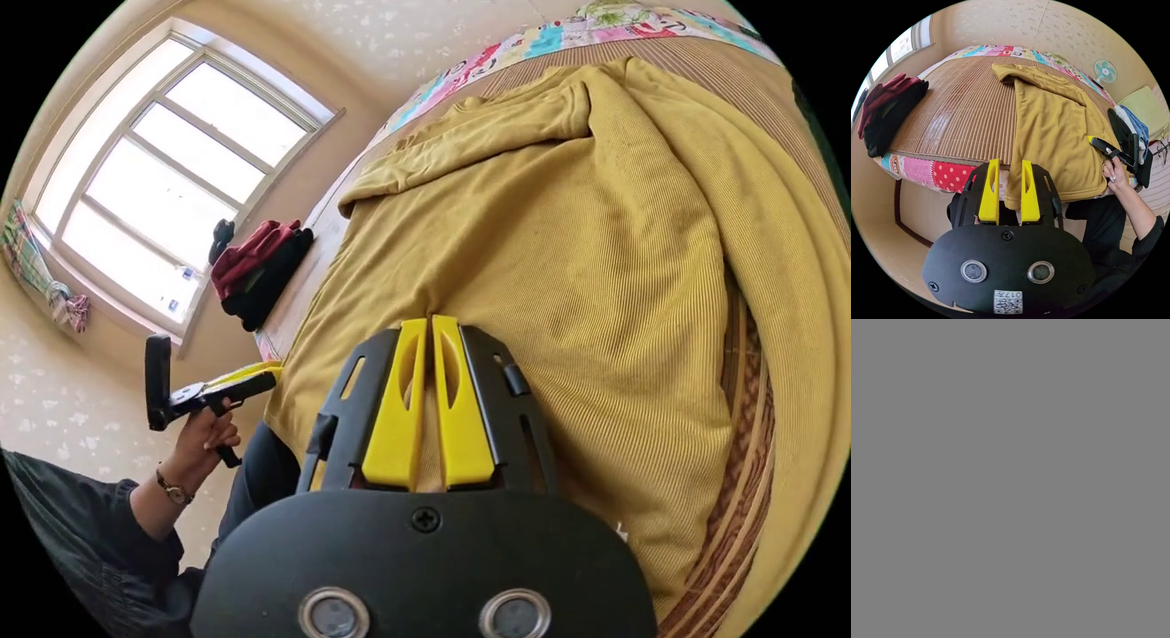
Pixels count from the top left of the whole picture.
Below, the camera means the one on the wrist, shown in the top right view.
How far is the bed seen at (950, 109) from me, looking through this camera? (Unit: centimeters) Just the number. 20.8
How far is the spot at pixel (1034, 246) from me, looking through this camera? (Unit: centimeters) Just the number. 4.0
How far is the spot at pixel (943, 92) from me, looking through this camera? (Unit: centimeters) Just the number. 23.8
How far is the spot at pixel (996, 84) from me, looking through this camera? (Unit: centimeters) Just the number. 25.9
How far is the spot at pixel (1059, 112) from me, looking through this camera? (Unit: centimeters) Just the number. 20.8
